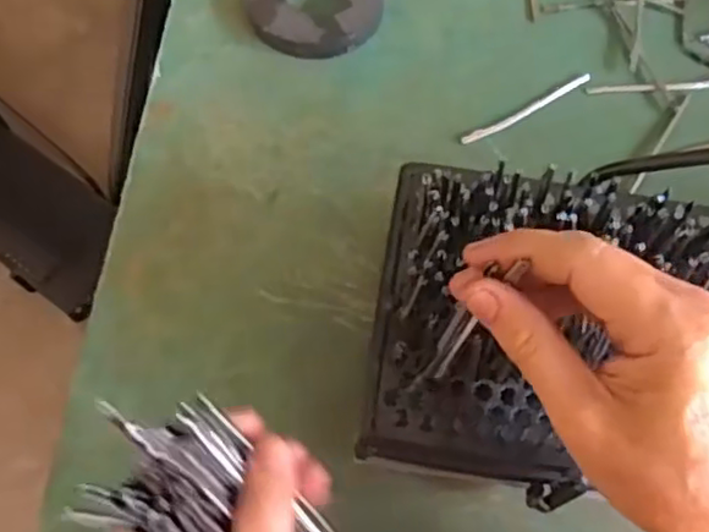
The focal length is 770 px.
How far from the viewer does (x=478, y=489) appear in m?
0.421

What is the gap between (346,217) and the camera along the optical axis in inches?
19.10

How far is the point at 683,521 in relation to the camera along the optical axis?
0.252 m

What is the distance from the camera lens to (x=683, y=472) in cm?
24.5

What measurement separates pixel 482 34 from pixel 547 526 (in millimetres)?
324

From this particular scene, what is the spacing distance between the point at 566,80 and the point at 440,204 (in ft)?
0.734

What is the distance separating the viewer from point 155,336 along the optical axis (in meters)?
0.453

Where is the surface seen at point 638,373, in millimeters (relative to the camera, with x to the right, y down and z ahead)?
(91, 34, 246)

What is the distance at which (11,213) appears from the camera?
1.129 meters

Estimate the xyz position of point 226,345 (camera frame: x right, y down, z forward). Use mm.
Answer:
(-72, 44, 451)

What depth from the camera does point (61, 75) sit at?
120.8 cm

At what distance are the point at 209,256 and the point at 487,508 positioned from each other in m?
0.215

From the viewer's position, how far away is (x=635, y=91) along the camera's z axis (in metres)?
0.517

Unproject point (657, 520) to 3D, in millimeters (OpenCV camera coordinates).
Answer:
(100, 83, 255)

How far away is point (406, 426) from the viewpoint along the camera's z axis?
1.152 ft

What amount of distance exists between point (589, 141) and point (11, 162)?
910 millimetres
